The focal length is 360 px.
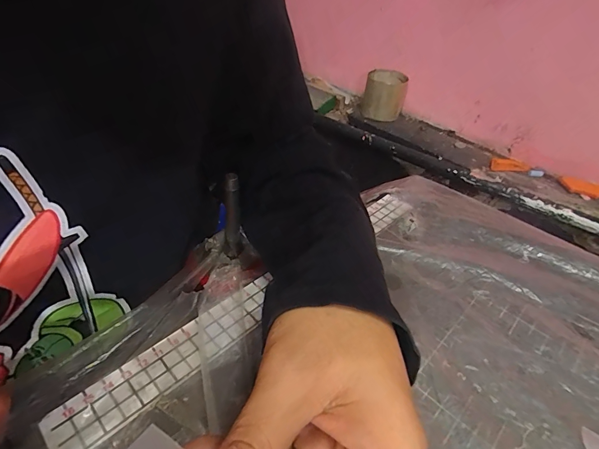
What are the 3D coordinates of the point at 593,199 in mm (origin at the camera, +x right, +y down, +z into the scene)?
(511, -43, 622)

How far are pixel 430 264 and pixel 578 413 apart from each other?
0.415 feet

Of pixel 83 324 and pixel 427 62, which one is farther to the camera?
pixel 427 62

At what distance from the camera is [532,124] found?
2.158 feet

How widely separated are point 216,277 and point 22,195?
0.114 metres

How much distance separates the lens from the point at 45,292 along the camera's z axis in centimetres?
21.2

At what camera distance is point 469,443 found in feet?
0.622

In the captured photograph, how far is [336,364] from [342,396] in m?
0.013

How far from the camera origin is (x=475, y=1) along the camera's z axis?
0.652 metres

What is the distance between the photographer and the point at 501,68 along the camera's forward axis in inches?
26.37

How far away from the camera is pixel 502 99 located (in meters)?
0.690

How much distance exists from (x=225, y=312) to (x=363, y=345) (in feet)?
0.414

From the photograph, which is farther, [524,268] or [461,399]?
[524,268]

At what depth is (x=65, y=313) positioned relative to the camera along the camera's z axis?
0.732 ft

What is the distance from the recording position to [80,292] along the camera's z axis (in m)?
0.222

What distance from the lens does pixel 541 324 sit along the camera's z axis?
25.6cm

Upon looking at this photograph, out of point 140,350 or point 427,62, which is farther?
point 427,62

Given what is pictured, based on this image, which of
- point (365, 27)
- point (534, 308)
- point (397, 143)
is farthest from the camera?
point (365, 27)

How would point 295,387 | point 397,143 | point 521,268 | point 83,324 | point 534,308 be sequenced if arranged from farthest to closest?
point 397,143
point 521,268
point 534,308
point 83,324
point 295,387

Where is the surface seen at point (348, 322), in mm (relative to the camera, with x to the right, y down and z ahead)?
(21, 41, 150)

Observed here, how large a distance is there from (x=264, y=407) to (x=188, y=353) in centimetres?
10.2

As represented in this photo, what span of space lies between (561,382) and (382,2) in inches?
33.22

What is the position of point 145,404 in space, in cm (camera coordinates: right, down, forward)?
(-8.3, 9.7, 19.3)
